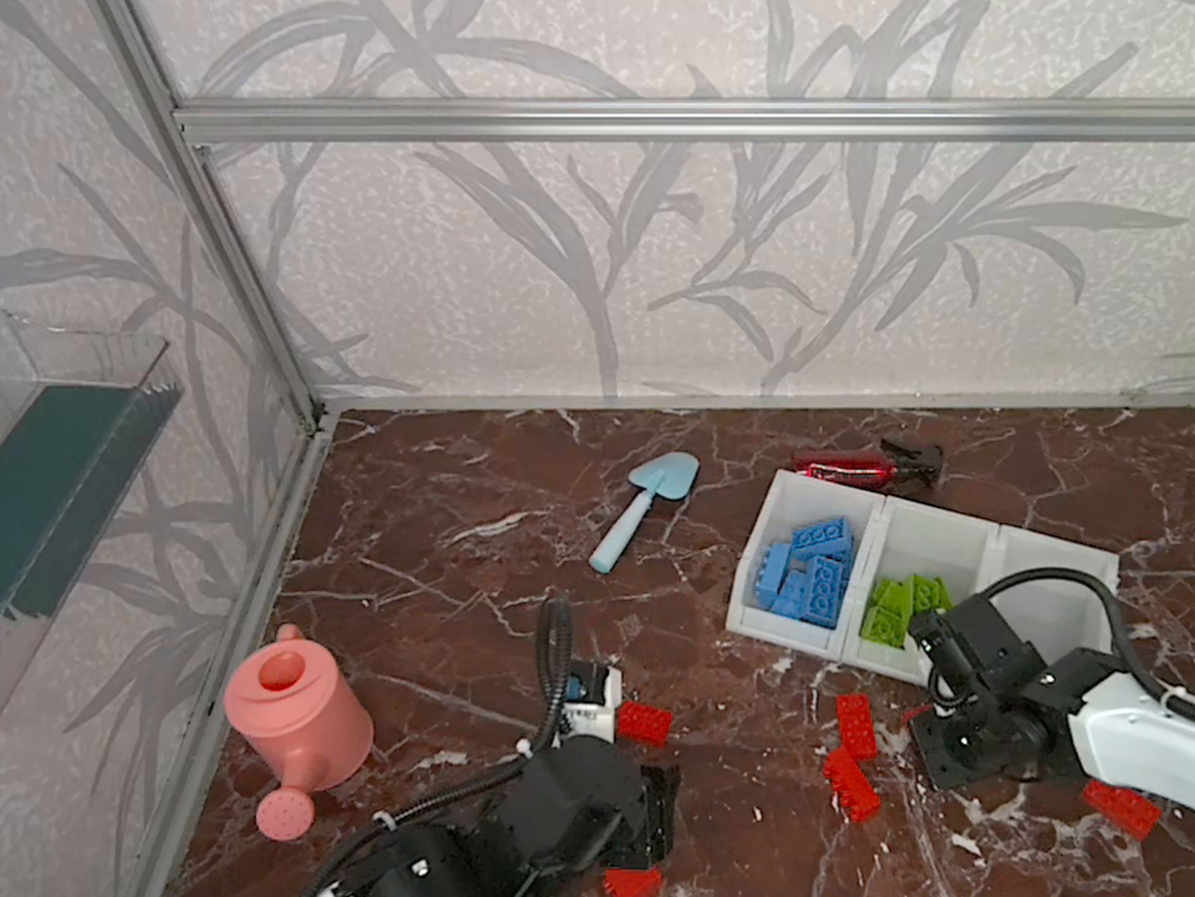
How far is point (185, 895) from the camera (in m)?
0.858
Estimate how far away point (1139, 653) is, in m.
1.008
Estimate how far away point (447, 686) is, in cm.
98.5
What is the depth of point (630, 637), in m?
1.020
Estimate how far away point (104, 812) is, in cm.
88.4
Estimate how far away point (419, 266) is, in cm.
111.6
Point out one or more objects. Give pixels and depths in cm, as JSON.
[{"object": "red lego slim", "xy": [849, 780], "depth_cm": 89.4}, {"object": "blue lego near bins", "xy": [818, 571], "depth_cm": 101.6}, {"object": "blue lego horizontal", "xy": [834, 535], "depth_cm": 104.4}, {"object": "blue lego diagonal", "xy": [775, 556], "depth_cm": 104.5}, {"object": "pink watering can", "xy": [292, 694], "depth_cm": 85.0}]
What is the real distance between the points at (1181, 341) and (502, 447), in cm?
84.8
